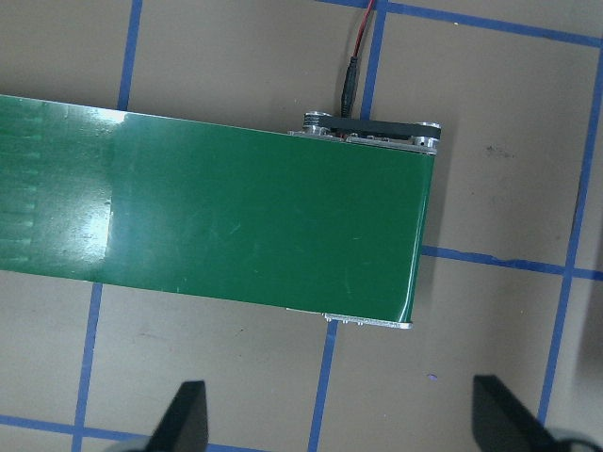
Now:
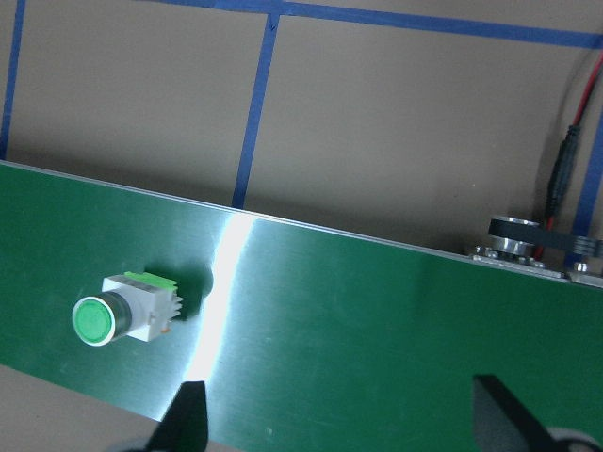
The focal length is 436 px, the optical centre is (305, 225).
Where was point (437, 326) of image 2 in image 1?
[270, 180]
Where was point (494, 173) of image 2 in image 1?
[307, 91]
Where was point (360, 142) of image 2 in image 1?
[214, 71]
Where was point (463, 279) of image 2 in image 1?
[283, 147]
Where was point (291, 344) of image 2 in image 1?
[171, 205]
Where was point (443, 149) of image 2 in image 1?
[273, 74]
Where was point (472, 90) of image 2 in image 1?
[289, 33]
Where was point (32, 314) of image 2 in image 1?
out of view
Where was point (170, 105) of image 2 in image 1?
[56, 43]
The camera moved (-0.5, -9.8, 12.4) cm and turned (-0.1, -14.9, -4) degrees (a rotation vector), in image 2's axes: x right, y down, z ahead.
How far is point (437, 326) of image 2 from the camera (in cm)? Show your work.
In image 1: (270, 180)
Lens distortion: small
Without the rotation = (270, 180) rotated by (0.1, 14.9, 4) degrees = (388, 180)
Shift in y = 180 - 326 = -146 px
Pixels from centre = 180 - 225 = -45 px
Depth = (focal length * move down - pixels from centre * move ahead) / shift = (436 * (-9.8) - (-45) * 12.4) / (-146) = (-4272.8 - (-558)) / (-146) = -3714.8 / (-146) = 25.4 cm
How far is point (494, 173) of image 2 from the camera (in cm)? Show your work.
In image 1: (307, 91)
Lens distortion: small
Without the rotation = (307, 91) rotated by (0.1, 14.9, 4) degrees = (433, 89)
Shift in y = 89 - 173 = -84 px
Pixels from centre = 89 - 225 = -136 px
Depth = (focal length * move down - pixels from centre * move ahead) / shift = (436 * (-9.8) - (-136) * 12.4) / (-84) = (-4272.8 - (-1686.4)) / (-84) = -2586.4 / (-84) = 30.8 cm
